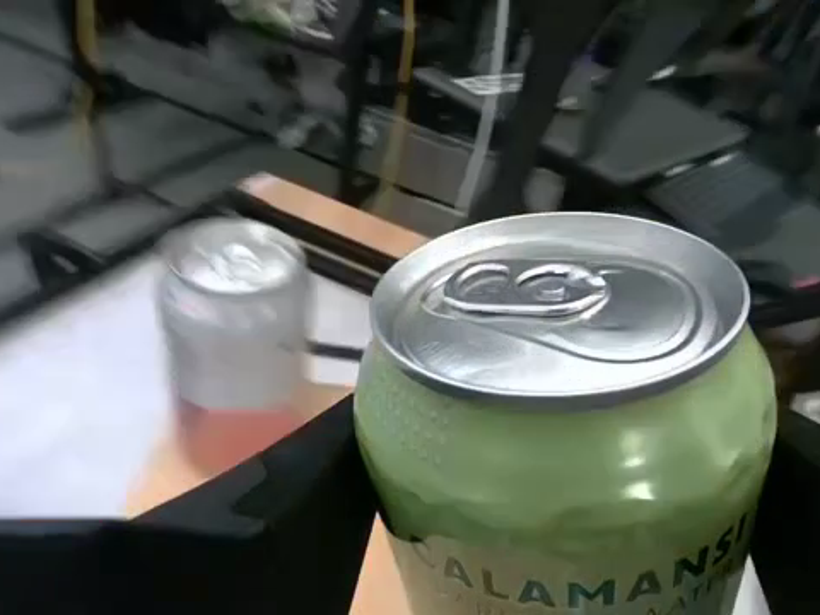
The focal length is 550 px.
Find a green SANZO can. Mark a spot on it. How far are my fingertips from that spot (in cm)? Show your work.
Where the fingertips would meet: at (537, 409), depth ≈ 11.0 cm
Green SANZO can: at (568, 383), depth ≈ 6.9 cm
Ahead = object depth − fingertip depth = 6.9 − 11.0 = -4.1 cm
Right of the fingertips ≈ 0.0 cm
Down from the fingertips ≈ -1.0 cm
Distance = √(ahead² + right² + down²) = √((-4.1)² + 0.0² + (-1.0)²) = 4.2 cm
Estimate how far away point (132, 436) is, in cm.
45.5
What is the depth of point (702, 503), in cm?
6.9
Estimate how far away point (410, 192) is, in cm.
268.7
